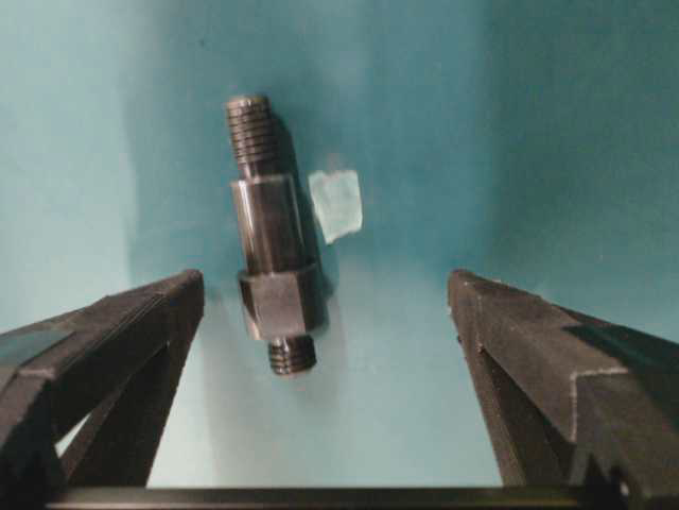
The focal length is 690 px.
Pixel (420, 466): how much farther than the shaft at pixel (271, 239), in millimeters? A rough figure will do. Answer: Around 31 millimetres deeper.
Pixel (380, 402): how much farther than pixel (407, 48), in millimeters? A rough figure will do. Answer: Around 26 millimetres deeper.
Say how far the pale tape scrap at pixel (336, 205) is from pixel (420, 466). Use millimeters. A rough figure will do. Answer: Roughly 71 millimetres.
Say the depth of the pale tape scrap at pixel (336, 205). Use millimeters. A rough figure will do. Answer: I'd estimate 153 millimetres.
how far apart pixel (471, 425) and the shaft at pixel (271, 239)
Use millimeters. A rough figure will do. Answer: Looks like 71 millimetres.
